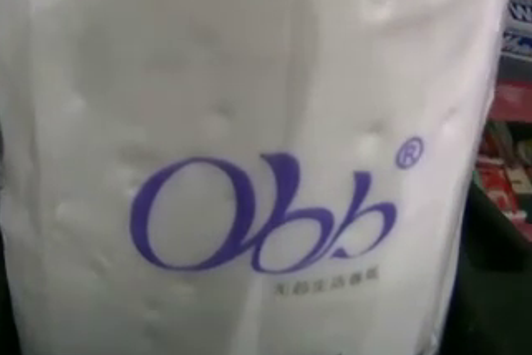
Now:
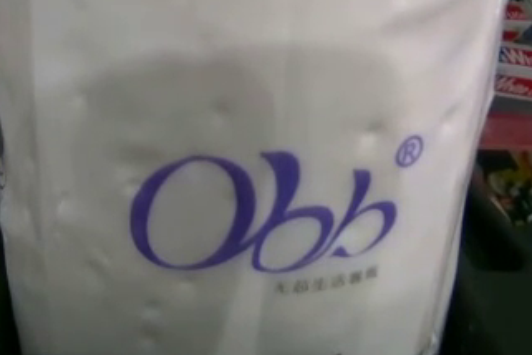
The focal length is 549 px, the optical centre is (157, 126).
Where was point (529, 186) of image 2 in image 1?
out of view
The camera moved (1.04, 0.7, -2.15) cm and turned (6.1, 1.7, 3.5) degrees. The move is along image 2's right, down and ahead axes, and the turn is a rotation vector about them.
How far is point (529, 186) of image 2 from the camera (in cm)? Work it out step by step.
Same point in image 1: out of view, so can't triangulate
Depth ≈ 102.5 cm
